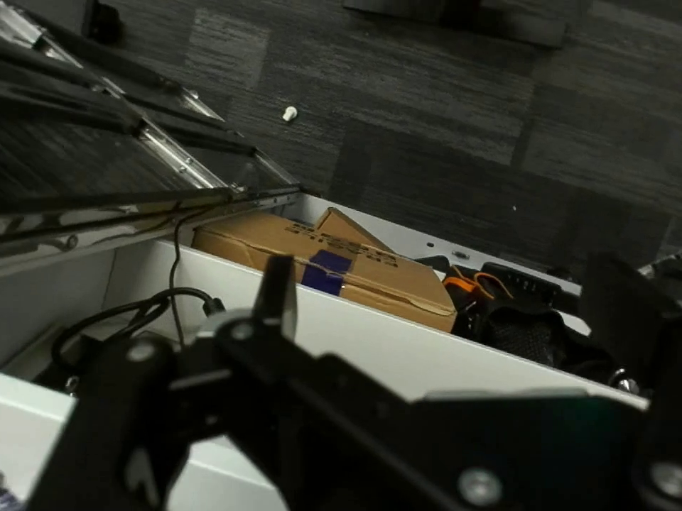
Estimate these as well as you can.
(1) From the camera, how far is the surface at <387, 74>, in metres? Leave out the unit.
Solution: 1.6
(2) Now find how far the surface at <670, 273> is from the surface at <387, 74>. I need it in metres. Leave out the unit.
Solution: 1.0
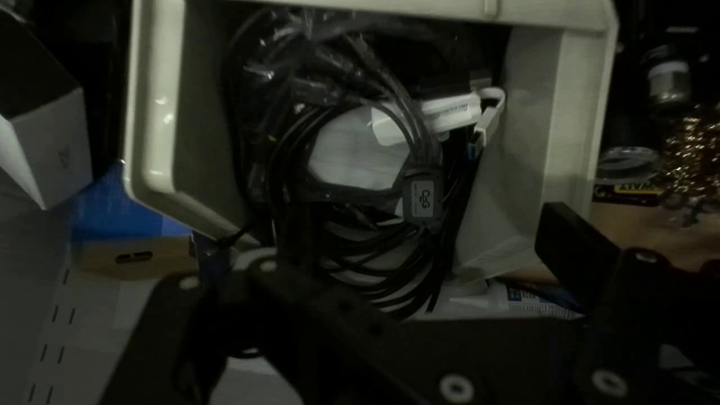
(3) From the camera, how far is the grey bin seen at <556, 123>, in metres? Leave out the unit.
Solution: 0.2
(4) Now find how far the surface at <18, 253> is from the grey bin seen at <556, 123>. I need it in metres. Leave out the unit.
Solution: 0.5
